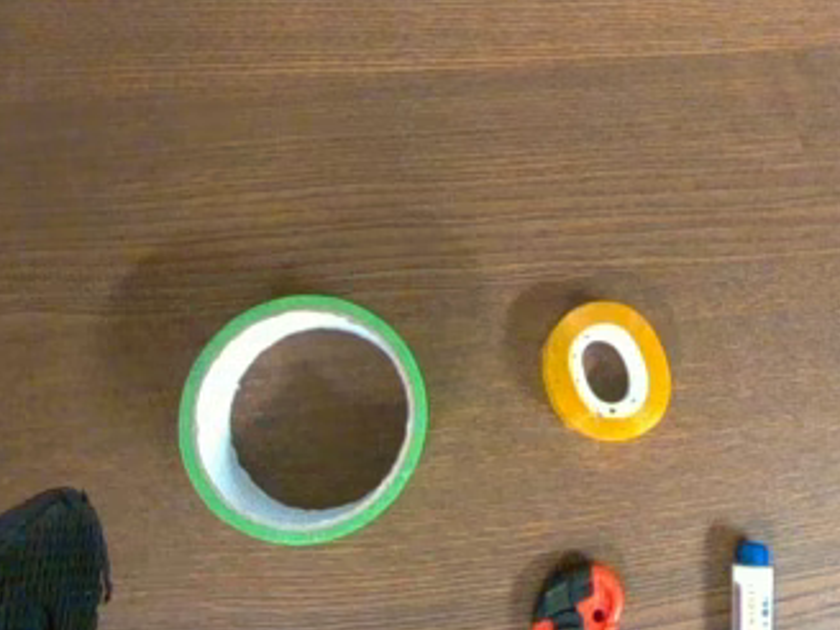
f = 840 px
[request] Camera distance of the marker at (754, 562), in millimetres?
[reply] Roughly 340 mm from the viewpoint.
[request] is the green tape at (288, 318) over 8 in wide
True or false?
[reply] False.
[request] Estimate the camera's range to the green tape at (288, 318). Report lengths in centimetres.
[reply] About 32.1 cm from the camera.
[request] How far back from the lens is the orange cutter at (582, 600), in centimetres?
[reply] It's roughly 33.4 cm from the lens.
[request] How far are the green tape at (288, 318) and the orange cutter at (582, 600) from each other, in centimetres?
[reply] approx 16.3 cm
